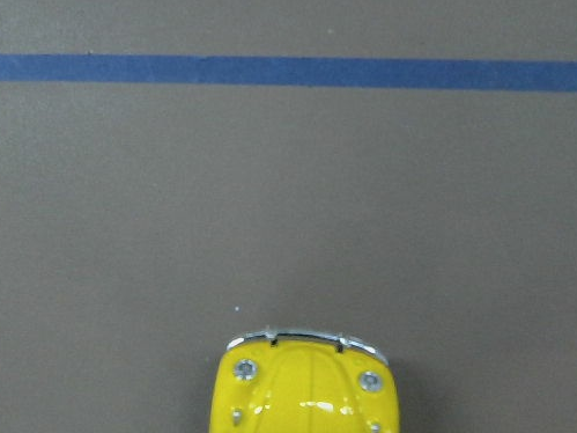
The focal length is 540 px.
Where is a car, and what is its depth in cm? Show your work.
Pixel: (295, 390)
Edges: (214, 390), (396, 390)
Apparent size = 396 − 214 = 182 px
Actual size ≈ 4.6 cm
Distance = focal length × actual size ÷ apparent size = 540 × 4.6 ÷ 182 = 13.6 cm
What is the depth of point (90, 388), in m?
0.177
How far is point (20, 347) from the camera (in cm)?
18.1
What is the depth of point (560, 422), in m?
0.162
